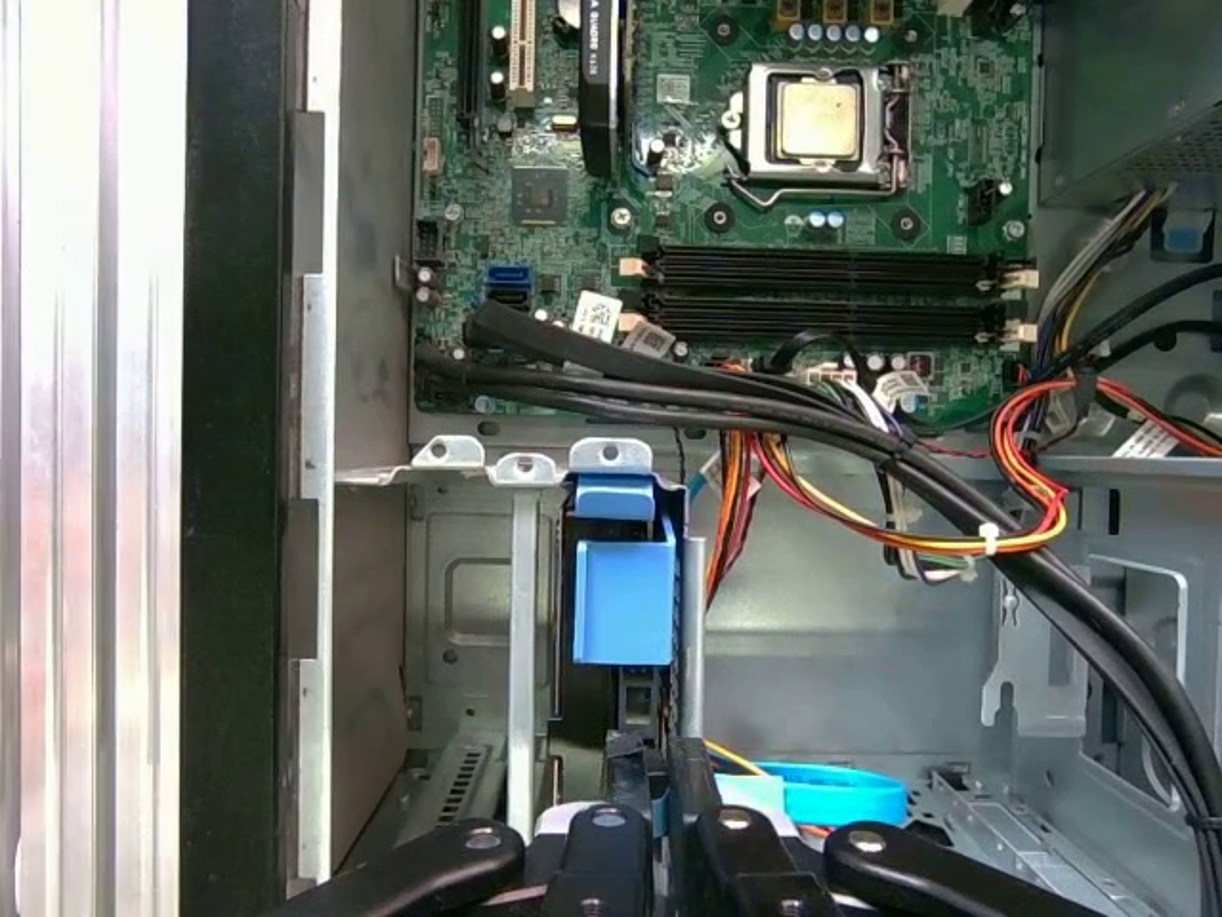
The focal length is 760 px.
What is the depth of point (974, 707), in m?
0.321
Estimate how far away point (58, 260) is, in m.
0.313
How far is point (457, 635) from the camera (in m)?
0.314
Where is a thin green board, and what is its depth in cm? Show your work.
Location: (974, 81)
Opposite edges: (442, 173), (1028, 173)
Span in pixels = 1028 - 442 = 586 px
True span ≈ 23.6 cm
Distance from the camera = focal length * true span / span in pixels = 760 * 23.6 / 586 = 30.6 cm
